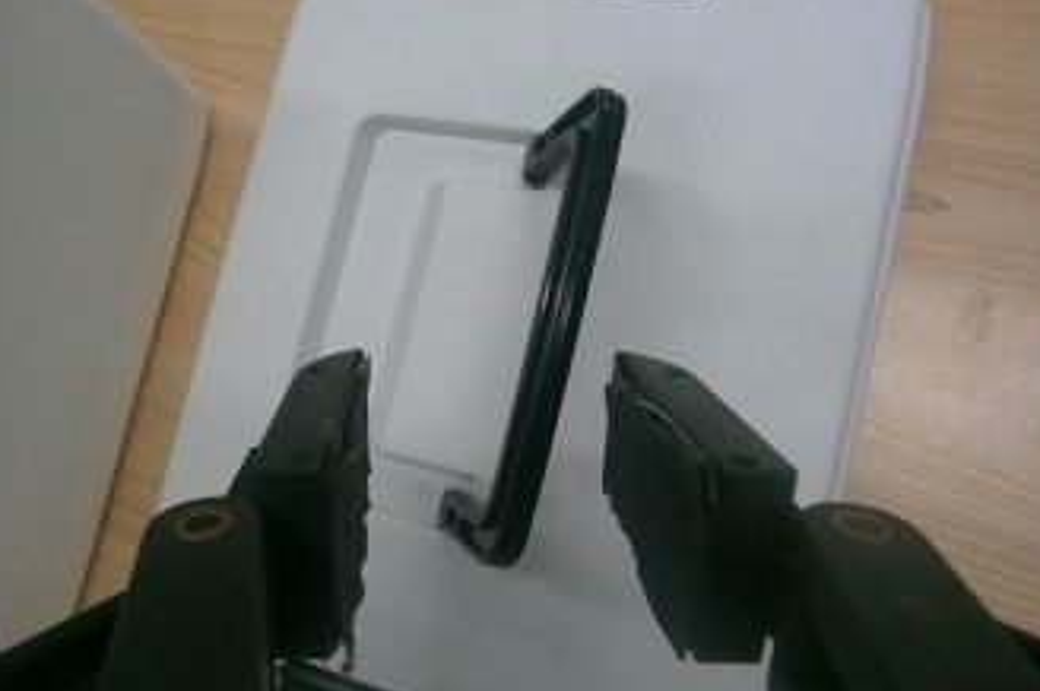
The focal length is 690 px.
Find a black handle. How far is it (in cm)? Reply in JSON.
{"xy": [553, 328], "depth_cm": 14.0}
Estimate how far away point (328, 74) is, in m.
0.21
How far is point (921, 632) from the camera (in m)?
0.06
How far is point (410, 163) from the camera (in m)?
0.20
